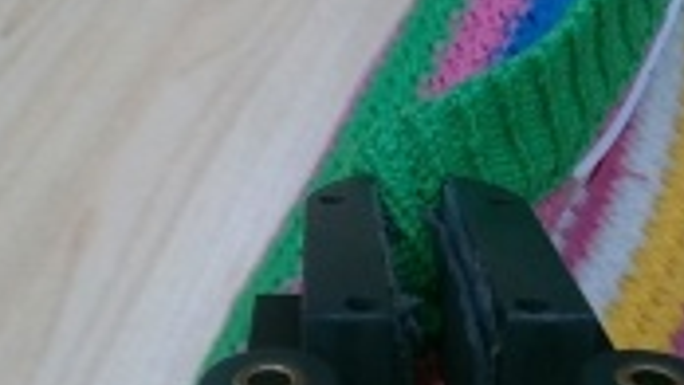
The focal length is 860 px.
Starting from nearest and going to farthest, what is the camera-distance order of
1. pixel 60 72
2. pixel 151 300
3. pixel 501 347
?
pixel 501 347 < pixel 151 300 < pixel 60 72

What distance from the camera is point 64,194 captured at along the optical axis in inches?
8.52

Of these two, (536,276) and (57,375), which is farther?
(57,375)

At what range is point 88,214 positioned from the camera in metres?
0.211

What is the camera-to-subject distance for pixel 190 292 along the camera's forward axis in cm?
19.3

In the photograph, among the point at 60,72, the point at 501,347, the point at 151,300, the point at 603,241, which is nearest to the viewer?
the point at 501,347

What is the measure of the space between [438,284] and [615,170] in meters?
0.094

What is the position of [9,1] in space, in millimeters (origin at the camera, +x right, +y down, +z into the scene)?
(-99, -56, 259)

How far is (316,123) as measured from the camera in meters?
0.210

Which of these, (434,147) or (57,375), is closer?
(434,147)

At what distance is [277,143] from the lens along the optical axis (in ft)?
0.689

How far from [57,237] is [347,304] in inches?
5.77

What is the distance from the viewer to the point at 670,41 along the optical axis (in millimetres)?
194

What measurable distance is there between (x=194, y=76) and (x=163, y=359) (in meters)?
0.078

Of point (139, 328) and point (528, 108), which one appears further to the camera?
point (139, 328)

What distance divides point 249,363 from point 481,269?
0.083 ft

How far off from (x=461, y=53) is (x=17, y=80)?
155 mm

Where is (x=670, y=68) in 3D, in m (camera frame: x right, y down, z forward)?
(0.072, -0.027, 0.190)

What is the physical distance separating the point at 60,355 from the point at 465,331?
0.434ft

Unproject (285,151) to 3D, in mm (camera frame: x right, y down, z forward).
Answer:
(-14, -10, 208)

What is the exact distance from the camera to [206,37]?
0.233 meters

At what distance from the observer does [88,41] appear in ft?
0.796

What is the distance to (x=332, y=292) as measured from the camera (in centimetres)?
8.2
